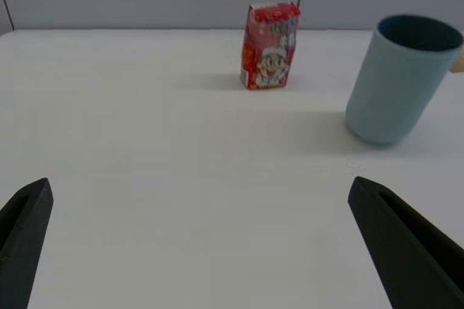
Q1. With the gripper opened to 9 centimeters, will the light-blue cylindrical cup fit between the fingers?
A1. yes

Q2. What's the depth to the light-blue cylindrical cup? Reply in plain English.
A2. I'd estimate 32.4 centimeters.

